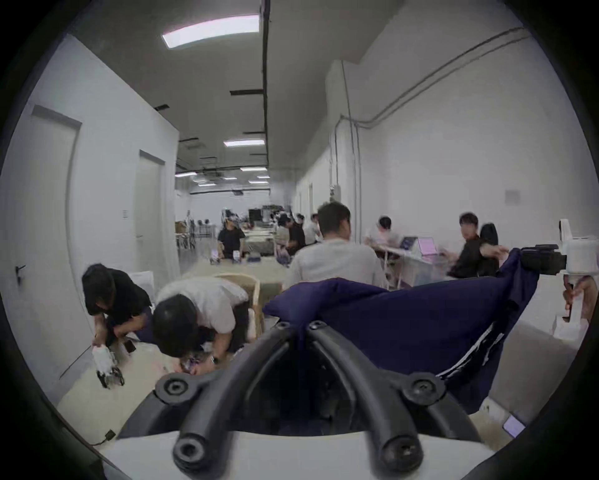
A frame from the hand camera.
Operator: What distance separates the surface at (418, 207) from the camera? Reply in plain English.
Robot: Maybe 2.33m.
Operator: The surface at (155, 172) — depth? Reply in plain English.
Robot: That's 2.28m.
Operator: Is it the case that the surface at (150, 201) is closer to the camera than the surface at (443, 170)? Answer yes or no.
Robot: no
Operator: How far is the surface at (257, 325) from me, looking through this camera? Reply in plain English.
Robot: Estimated at 1.09m.
